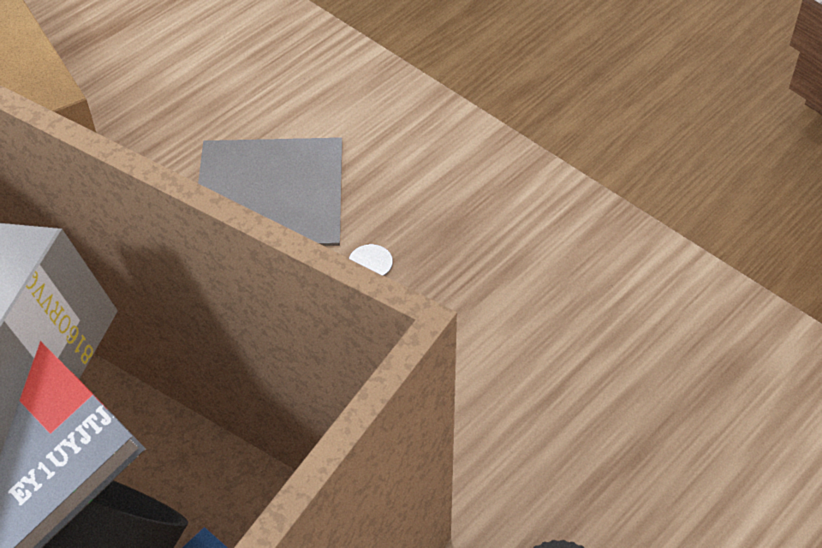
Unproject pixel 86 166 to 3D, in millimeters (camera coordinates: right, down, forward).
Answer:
(-129, -43, 488)

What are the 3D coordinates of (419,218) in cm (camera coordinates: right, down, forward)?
(0.5, -3.1, 68.3)

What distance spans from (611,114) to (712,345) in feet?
4.40

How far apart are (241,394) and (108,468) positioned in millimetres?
125

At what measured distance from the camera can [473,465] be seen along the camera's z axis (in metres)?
0.58

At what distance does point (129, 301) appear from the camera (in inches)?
21.85

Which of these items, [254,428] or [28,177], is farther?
[254,428]

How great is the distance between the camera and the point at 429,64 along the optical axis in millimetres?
2005

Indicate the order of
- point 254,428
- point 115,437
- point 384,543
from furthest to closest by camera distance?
point 254,428, point 384,543, point 115,437

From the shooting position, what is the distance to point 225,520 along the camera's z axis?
56.5 centimetres

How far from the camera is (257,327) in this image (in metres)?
0.50

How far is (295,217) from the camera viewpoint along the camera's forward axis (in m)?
0.68

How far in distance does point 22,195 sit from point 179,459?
0.470 ft

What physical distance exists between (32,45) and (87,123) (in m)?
0.06

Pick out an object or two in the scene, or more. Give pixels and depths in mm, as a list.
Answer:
- tile [281,181]: 699 mm

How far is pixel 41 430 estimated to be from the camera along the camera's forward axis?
0.43m

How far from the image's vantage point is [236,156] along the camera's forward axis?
0.71 meters

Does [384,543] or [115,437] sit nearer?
[115,437]
